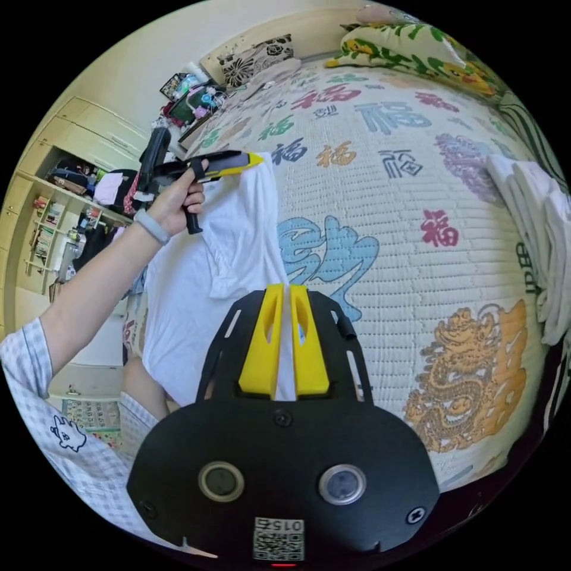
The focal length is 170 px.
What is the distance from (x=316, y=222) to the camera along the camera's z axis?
0.599 feet

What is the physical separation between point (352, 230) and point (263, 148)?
27.8cm

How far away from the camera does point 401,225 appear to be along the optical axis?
5.38 inches

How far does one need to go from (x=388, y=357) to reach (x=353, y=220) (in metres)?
0.140

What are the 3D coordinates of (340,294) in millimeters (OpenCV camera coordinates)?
(53, 3, 156)

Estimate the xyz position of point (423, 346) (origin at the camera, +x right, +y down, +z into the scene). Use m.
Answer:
(0.120, 0.049, 0.111)

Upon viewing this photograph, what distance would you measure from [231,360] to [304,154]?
29.3 cm

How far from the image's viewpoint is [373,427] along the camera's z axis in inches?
1.54

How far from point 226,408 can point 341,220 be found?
187mm

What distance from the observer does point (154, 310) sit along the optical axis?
35.0 cm

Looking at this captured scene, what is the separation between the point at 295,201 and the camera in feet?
0.660

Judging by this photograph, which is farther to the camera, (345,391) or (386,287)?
(386,287)

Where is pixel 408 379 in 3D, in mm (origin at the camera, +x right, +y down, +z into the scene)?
(108, 78, 111)

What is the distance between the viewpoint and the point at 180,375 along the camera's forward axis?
25.2 cm

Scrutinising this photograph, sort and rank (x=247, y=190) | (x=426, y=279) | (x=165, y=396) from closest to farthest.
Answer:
(x=426, y=279)
(x=247, y=190)
(x=165, y=396)

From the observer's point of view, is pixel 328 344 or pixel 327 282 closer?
pixel 328 344

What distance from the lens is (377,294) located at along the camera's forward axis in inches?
5.52

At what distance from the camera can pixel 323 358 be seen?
6.9cm

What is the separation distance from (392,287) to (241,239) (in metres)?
0.200

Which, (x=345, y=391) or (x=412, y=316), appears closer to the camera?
(x=345, y=391)

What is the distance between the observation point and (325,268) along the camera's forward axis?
0.167m

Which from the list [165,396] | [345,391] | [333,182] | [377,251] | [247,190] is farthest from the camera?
[165,396]

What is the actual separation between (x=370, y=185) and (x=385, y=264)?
9.9 centimetres
